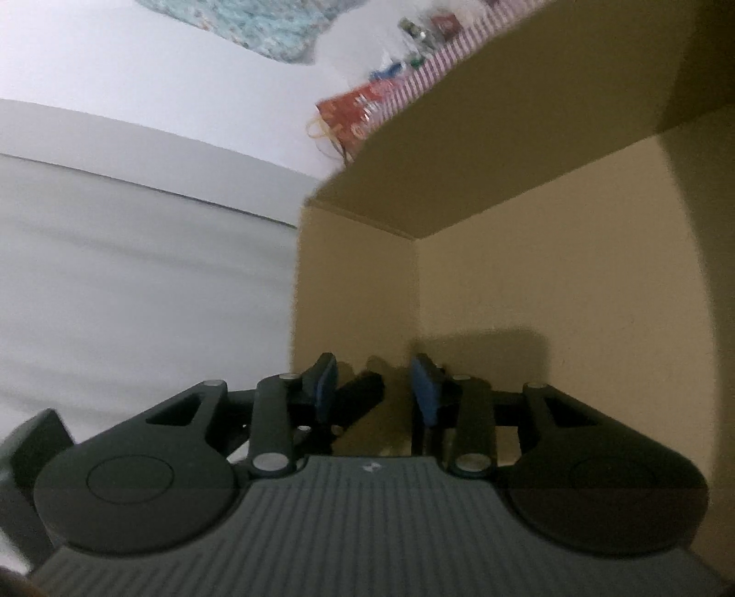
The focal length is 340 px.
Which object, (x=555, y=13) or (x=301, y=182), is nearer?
(x=555, y=13)

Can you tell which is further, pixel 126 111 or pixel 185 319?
pixel 185 319

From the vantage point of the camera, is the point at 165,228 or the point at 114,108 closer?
the point at 114,108

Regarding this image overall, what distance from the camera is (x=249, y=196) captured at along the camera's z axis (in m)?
1.121

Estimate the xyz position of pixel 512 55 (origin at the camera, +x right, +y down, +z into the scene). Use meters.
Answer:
(0.067, -0.110, 0.132)

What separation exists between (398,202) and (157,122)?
90.3 cm

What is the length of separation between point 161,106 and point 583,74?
42.69 inches

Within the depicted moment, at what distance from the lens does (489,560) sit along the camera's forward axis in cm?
3.5

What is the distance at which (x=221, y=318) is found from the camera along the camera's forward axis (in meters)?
1.133

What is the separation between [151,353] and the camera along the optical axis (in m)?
0.959

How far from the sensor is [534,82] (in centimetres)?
14.4

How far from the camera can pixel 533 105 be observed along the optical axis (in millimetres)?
160

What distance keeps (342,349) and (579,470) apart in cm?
25.9

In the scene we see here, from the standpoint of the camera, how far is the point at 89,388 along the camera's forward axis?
79.3 centimetres

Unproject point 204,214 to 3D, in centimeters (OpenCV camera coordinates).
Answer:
(-59.7, -24.6, 113.3)

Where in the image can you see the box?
[528,276]

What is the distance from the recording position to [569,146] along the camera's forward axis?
18.3 cm

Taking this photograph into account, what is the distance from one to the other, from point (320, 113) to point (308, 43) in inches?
14.90
